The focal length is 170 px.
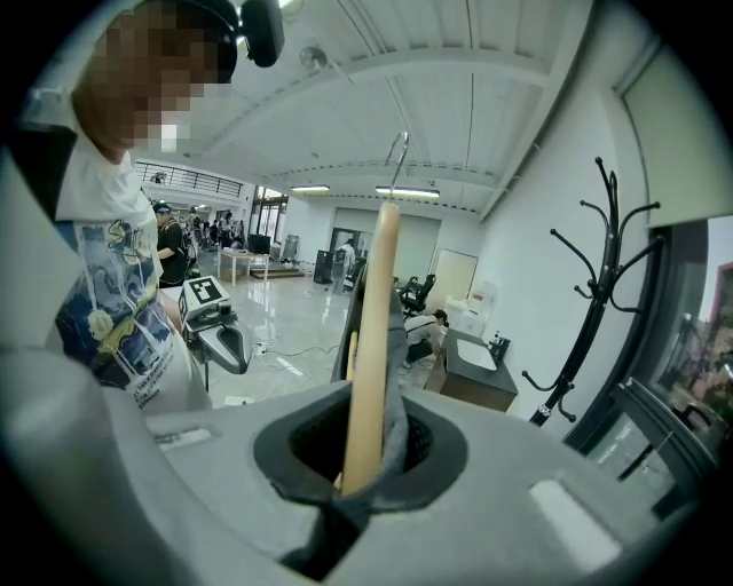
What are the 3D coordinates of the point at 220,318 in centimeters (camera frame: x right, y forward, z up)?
(-26.6, 25.6, -4.8)

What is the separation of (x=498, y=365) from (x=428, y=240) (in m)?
3.542

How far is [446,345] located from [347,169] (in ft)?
11.428

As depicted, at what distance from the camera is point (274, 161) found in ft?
9.564

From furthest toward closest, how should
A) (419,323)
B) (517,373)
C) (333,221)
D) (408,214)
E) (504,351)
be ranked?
(333,221)
(408,214)
(419,323)
(504,351)
(517,373)

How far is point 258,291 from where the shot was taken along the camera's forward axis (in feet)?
10.914

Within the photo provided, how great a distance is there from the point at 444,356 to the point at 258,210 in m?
6.497

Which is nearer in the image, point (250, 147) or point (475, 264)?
point (250, 147)

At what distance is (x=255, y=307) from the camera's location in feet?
8.670

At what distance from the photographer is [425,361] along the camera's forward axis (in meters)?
2.260

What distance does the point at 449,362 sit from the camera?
1002 millimetres

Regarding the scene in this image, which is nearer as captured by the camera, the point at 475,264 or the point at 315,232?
the point at 475,264

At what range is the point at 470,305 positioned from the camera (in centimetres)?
197.4

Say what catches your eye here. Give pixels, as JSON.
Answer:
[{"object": "hanger", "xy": [373, 343]}, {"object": "black coat rack", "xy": [596, 298]}]

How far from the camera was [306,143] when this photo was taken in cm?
220.9

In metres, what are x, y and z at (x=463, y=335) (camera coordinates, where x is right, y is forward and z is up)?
(0.910, 1.500, -0.417)

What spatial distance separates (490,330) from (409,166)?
2739 mm

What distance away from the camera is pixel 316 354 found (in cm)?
193.8
